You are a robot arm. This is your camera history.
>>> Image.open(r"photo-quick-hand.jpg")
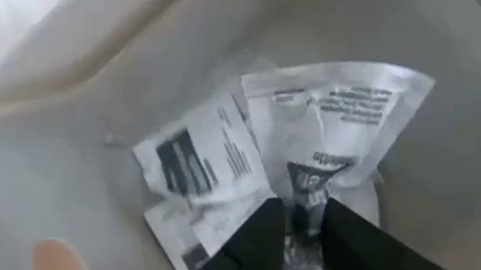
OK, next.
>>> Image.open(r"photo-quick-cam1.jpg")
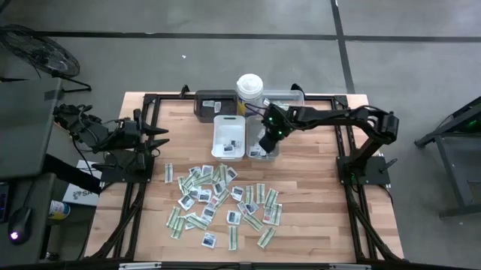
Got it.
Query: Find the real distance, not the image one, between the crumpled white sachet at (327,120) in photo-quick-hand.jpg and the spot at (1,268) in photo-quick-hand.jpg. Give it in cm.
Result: Around 10.9 centimeters
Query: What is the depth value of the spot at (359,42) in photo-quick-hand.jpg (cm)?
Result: Around 16.7 centimeters
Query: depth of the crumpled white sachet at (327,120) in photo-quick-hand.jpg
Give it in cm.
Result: Around 10.8 centimeters
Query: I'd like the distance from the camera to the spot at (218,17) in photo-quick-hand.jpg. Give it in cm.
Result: Around 15.7 centimeters
